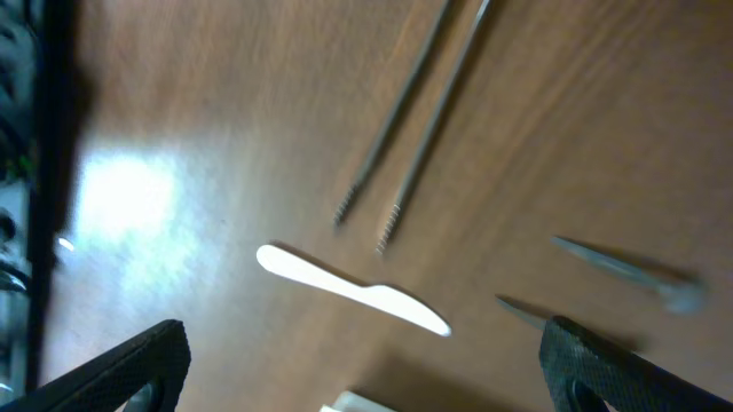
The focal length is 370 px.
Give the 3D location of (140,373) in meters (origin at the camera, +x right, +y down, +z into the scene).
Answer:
(-0.047, 0.034, 0.076)

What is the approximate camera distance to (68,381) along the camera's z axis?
2.51 inches

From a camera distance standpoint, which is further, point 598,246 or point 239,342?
point 239,342

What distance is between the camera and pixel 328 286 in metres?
0.320

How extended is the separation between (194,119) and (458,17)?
0.200 m

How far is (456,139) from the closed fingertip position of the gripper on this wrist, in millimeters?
197

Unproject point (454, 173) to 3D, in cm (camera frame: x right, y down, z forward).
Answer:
(6.3, -2.5, 27.2)

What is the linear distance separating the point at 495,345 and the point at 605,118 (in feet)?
0.665

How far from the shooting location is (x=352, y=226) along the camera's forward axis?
0.974ft

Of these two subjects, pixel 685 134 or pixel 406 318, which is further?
pixel 406 318

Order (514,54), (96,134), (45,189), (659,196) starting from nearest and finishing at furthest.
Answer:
(514,54)
(659,196)
(96,134)
(45,189)

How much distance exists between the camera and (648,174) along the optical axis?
258 mm

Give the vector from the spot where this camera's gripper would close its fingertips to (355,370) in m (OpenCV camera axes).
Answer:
(-0.011, 0.122, 0.258)

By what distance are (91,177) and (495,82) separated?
32.5cm

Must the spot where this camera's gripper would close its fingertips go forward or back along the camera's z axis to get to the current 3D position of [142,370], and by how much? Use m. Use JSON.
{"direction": "back", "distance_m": 0.019}

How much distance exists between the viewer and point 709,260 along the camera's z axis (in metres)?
0.276

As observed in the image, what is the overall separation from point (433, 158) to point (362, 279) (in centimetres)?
11.8

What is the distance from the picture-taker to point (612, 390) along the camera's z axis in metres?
0.069

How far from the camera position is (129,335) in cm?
36.8

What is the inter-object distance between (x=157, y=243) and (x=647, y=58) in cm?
39.2

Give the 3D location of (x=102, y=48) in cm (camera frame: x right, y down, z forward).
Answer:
(-19.1, -11.5, 26.5)

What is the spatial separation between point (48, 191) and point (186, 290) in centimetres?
14.2

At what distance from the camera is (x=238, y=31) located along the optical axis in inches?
9.88

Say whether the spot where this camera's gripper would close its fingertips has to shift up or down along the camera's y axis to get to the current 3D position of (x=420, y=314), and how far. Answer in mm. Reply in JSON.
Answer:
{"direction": "down", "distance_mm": 59}

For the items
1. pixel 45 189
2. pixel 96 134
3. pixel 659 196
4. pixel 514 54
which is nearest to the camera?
pixel 514 54

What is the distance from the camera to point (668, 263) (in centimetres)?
28.0

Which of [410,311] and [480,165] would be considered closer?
[480,165]
